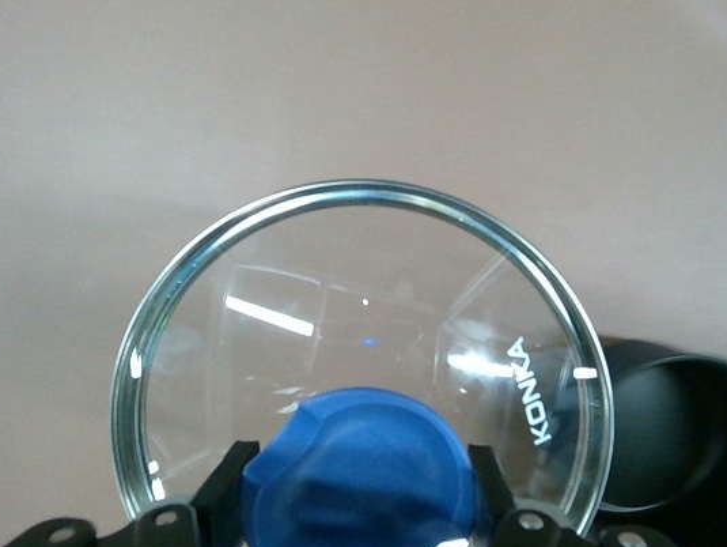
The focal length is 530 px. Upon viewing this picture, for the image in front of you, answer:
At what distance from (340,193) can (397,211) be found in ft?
0.743

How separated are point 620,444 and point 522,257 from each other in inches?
13.14

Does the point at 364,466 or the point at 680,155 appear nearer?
the point at 364,466

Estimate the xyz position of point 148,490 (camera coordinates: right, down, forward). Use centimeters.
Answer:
(-7.4, 7.5, 18.3)

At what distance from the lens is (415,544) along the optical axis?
0.417 feet

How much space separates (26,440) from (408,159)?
0.406 m

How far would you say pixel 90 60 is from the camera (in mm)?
447

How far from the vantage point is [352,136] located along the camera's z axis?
1.438ft

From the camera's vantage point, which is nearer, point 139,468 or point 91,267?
point 139,468

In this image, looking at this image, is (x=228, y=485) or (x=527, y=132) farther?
(x=527, y=132)

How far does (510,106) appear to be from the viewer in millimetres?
430

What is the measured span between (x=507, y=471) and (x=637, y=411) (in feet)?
0.975

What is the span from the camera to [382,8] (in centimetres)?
43.2

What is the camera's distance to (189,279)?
7.05 inches

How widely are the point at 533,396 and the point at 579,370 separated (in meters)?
0.020

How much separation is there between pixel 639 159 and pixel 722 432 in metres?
0.234

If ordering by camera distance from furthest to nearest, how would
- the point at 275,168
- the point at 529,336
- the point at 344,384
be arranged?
the point at 275,168 → the point at 344,384 → the point at 529,336

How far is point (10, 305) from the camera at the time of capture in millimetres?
461

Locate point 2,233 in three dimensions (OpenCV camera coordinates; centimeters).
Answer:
(-30.3, -3.3, 45.8)

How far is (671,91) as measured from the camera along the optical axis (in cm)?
42.2

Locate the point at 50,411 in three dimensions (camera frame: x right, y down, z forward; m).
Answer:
(-0.268, 0.119, 0.464)

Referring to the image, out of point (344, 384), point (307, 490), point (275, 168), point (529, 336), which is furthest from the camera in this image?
point (275, 168)

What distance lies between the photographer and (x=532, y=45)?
427 mm
